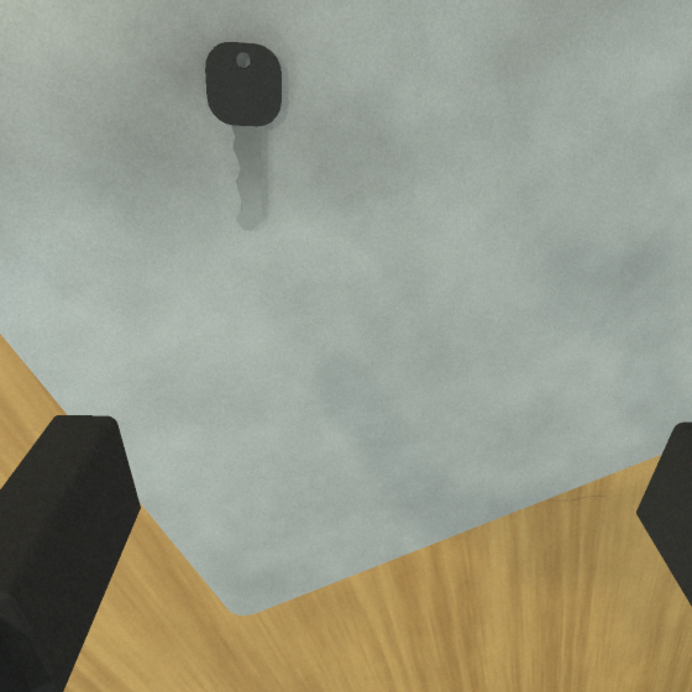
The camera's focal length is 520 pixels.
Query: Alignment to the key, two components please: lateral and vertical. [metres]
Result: About 0.037 metres to the left and 0.048 metres up.
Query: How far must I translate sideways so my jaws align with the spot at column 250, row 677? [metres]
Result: Best guess: 0.066 metres to the left.
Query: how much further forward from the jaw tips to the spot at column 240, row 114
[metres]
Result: Approximately 0.091 metres.
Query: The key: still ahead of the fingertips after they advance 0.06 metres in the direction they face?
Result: yes
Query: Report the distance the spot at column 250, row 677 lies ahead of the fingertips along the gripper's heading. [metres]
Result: 0.093 metres.
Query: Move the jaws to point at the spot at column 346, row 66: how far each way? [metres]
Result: 0.008 metres to the left and 0.060 metres up to line up with the spot at column 346, row 66.
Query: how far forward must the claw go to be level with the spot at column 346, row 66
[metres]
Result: About 0.101 metres along the axis.
